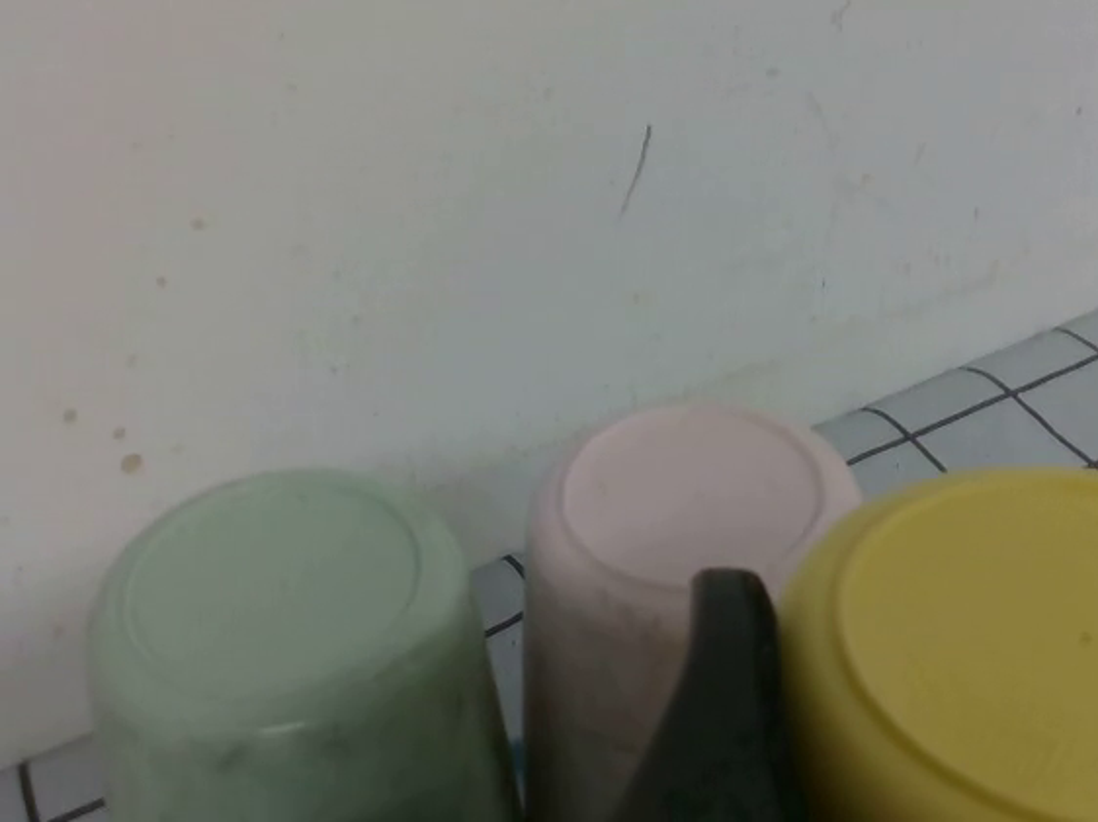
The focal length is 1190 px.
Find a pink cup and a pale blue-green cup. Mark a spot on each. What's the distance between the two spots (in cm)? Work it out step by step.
Pink cup: at (665, 569), depth ≈ 18.0 cm
Pale blue-green cup: at (295, 649), depth ≈ 16.2 cm
Offset across the image ≈ 5.1 cm
Depth offset = 18.0 − 16.2 = 1.8 cm
Distance = √(offset across the image² + depth offset²) = √(5.1² + 1.8²) = 5.4 cm
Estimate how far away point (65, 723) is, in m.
0.33
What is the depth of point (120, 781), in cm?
16.2
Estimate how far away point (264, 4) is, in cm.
24.7
